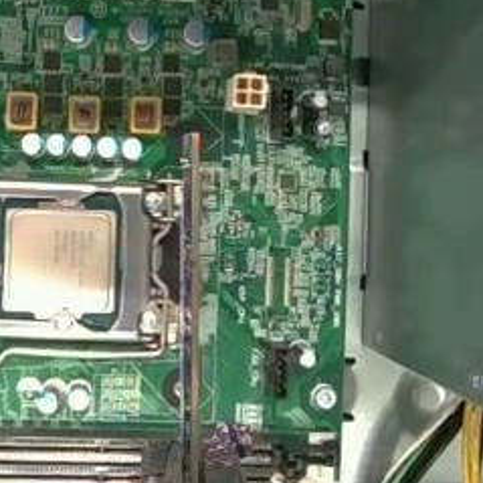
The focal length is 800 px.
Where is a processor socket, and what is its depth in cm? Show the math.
Position in the image: (59, 259)
Edge pixels: (52, 341), (60, 185)
Apparent size = sqrt((60 - 52)^2 + (341 - 185)^2) = 156 px
True size ≈ 4.6 cm
Depth = focal length * true size / apparent size = 800 * 4.6 / 156 = 23.6 cm
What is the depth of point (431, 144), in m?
0.21
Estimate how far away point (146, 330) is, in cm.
24.0
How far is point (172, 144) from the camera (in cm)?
24.4
